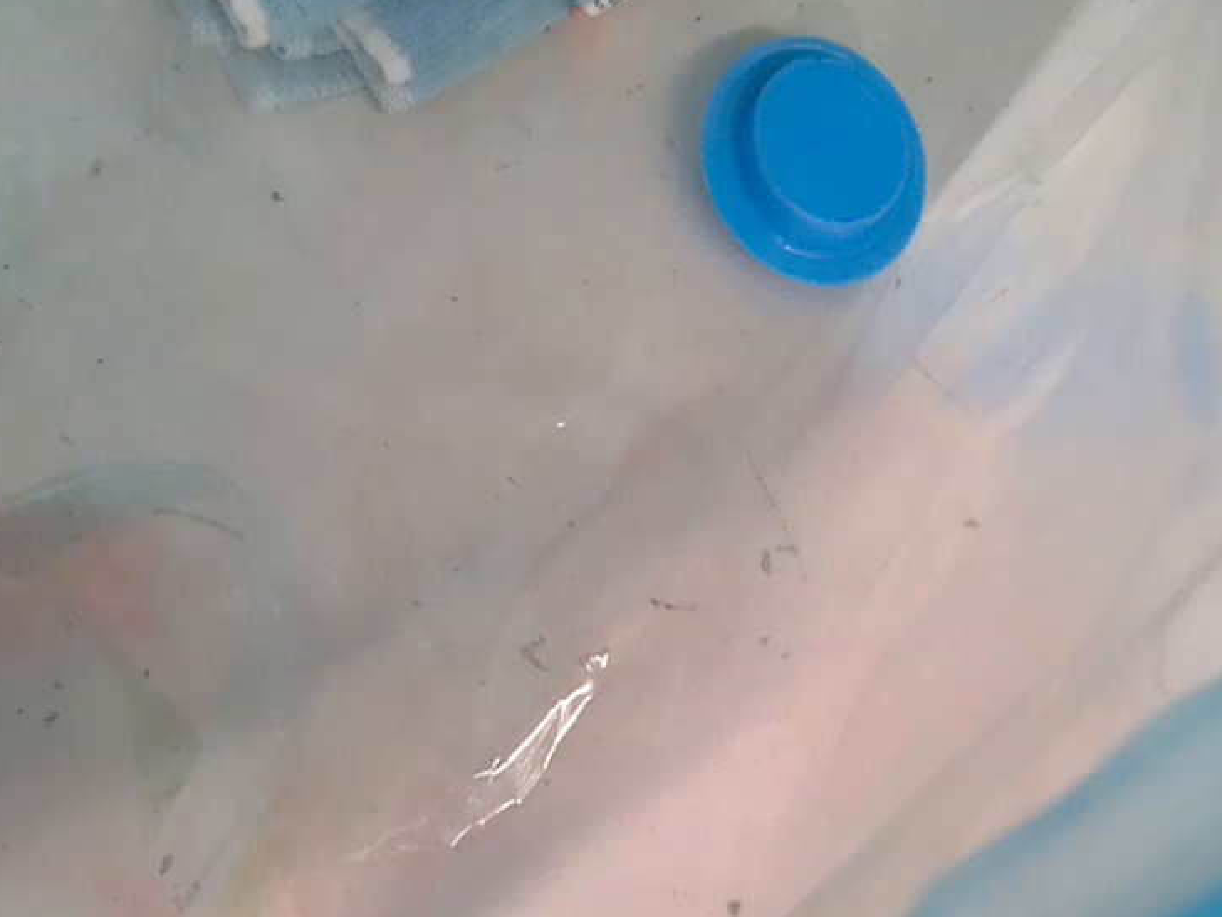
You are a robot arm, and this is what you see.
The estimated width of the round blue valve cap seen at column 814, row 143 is 0.05 m.
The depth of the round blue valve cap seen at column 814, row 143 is 0.25 m.
